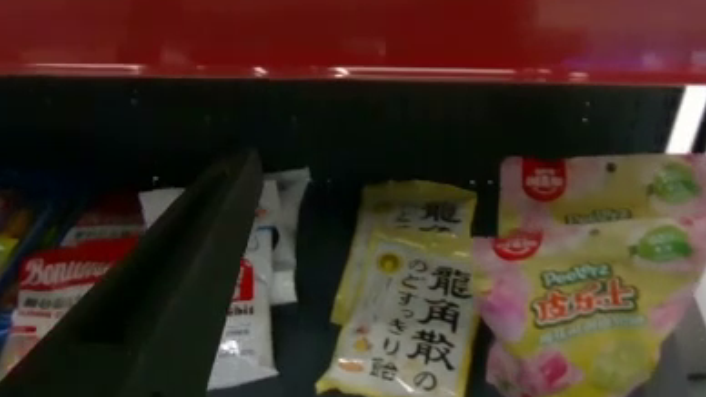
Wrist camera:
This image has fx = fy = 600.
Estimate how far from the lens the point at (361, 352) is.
~565 mm
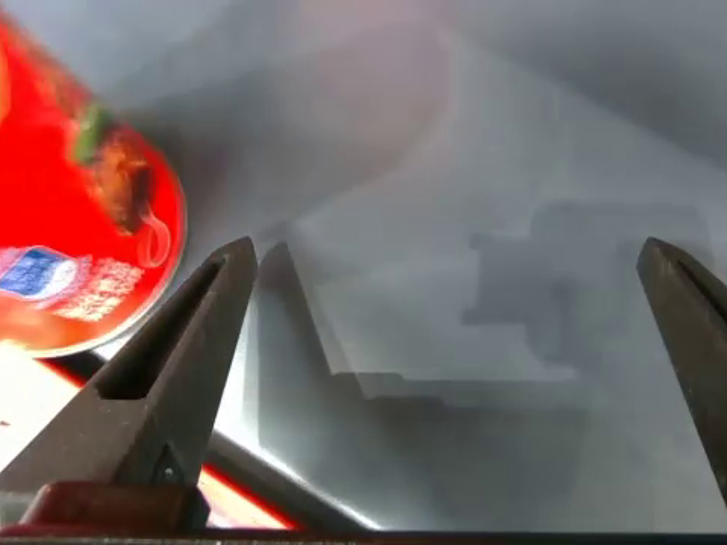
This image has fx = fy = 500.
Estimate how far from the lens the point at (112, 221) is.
~119 mm
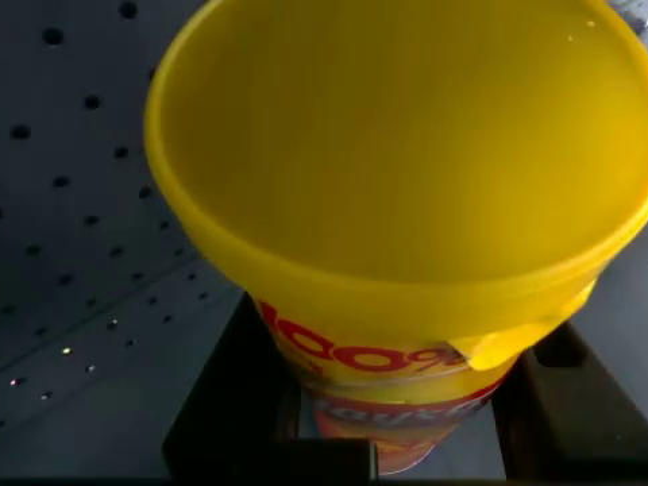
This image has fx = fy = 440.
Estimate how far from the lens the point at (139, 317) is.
~273 mm
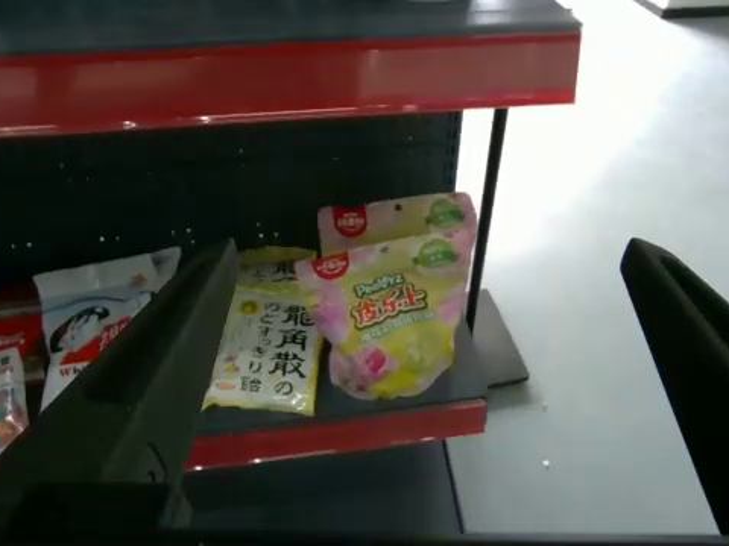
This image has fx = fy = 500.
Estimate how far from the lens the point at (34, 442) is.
~72 mm
